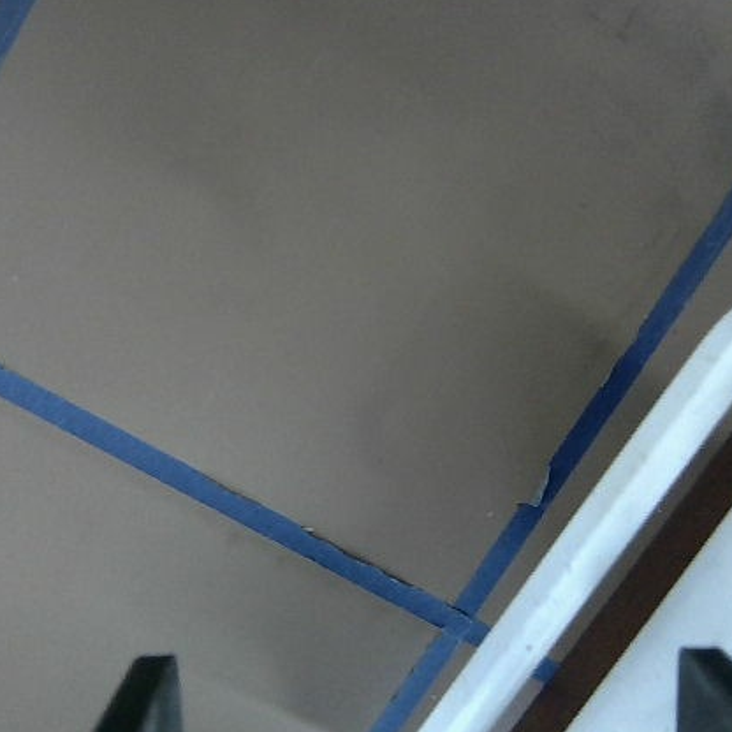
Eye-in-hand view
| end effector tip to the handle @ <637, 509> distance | 5.2 centimeters |
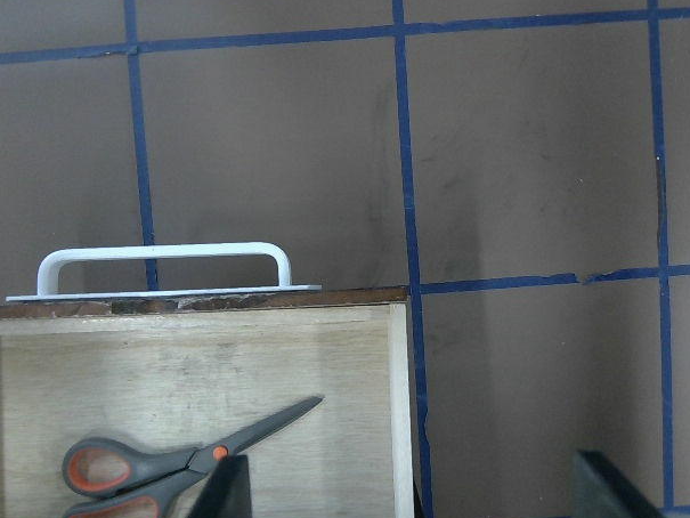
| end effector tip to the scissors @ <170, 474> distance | 28.0 centimeters |
